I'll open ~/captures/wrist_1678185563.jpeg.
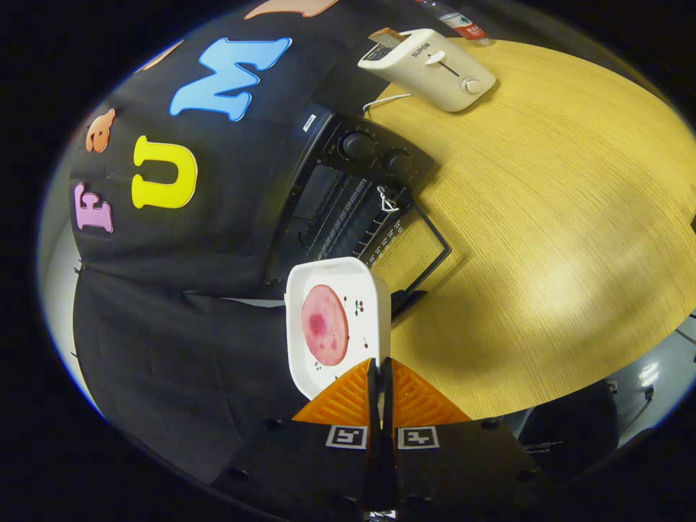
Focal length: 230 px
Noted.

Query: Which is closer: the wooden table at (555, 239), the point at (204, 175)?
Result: wooden table at (555, 239)
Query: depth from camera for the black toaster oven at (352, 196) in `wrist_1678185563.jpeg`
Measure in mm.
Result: 360
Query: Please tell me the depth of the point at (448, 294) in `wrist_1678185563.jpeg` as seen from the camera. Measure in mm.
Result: 286
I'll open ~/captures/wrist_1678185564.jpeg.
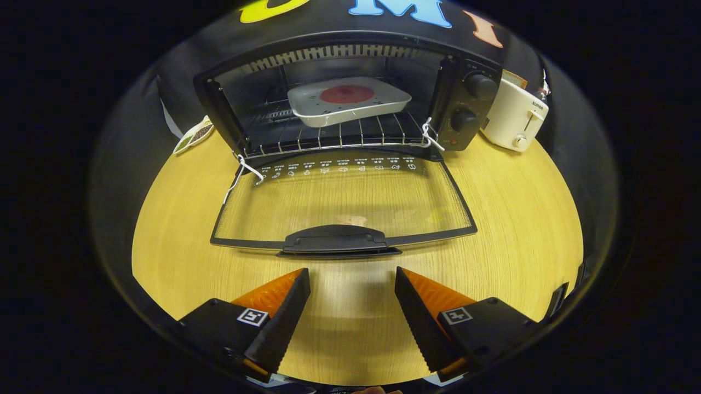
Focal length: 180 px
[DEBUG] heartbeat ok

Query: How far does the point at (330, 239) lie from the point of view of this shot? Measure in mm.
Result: 140
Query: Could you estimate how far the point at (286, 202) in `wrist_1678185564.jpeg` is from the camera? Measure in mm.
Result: 197
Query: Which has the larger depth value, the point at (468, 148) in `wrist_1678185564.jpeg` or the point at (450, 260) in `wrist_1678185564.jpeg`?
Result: point at (468, 148) in `wrist_1678185564.jpeg`
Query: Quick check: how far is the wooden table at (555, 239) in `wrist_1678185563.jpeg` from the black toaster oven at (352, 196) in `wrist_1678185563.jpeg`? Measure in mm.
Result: 295
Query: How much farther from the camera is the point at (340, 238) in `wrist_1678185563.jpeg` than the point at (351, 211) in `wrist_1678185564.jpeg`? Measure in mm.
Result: 217
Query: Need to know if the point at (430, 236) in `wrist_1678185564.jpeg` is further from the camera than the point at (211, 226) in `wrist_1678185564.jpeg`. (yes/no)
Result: No.
